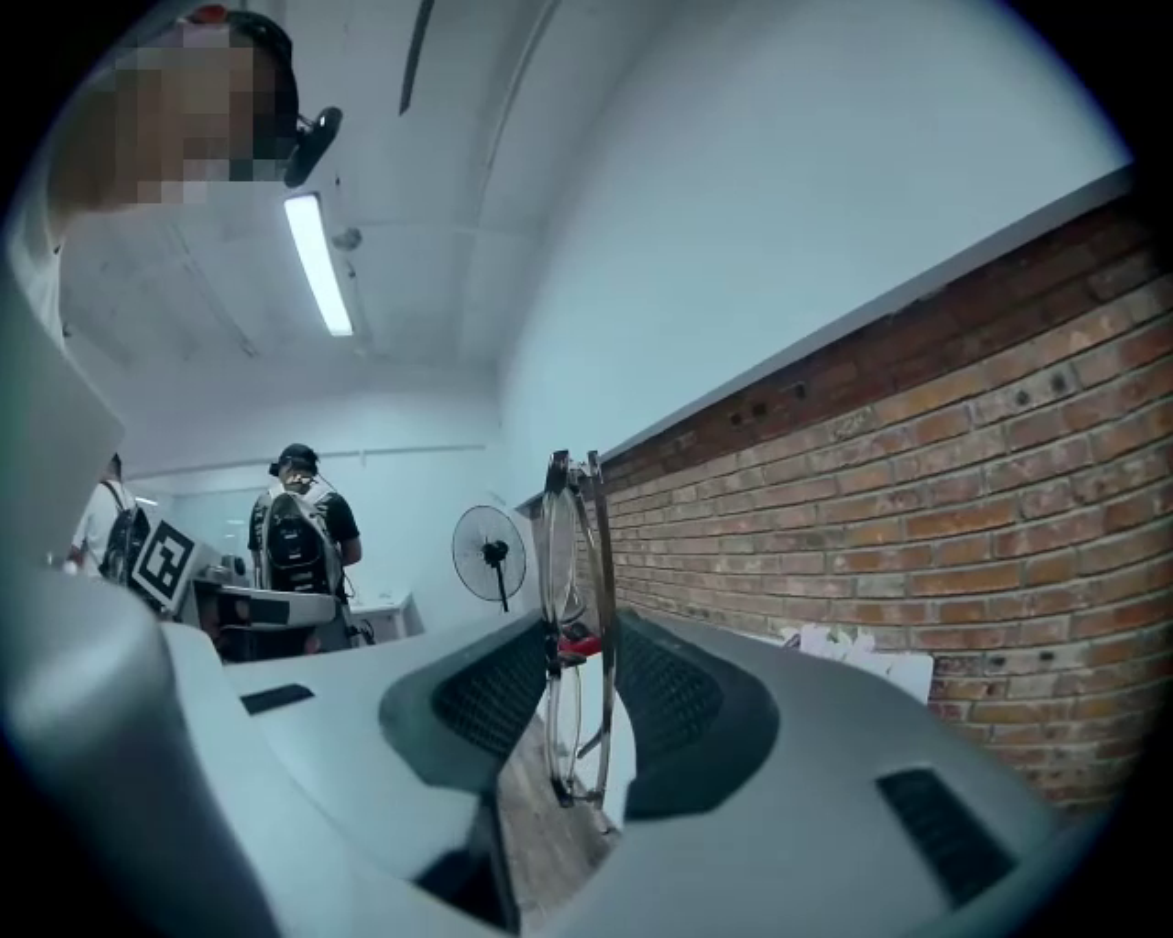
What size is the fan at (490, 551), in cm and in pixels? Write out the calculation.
Real size ≈ 72.1 cm
Edge pixels: (471, 590), (507, 518)
Size in pixels = sqrt((507 - 471)^2 + (590 - 518)^2) = 80 px
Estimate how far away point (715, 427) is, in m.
0.772
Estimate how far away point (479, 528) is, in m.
2.313
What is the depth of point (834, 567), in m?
0.480
